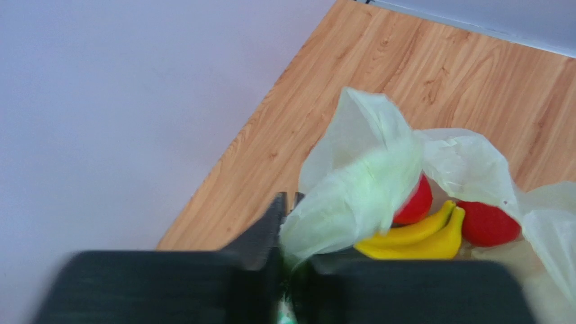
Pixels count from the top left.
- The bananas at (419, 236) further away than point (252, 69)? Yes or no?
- No
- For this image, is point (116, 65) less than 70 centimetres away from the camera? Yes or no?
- Yes
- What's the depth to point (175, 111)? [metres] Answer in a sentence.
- From where the picture was taken, point (175, 111) is about 0.417 metres away.
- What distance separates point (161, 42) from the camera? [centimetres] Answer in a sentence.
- The distance between the lens and point (161, 42) is 35.6 centimetres.
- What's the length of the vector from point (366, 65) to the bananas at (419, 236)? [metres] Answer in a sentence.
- The 3D distance between point (366, 65) and the bananas at (419, 236) comes to 0.340 metres.
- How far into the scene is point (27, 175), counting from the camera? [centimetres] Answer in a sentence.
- The depth of point (27, 175) is 29.9 centimetres.
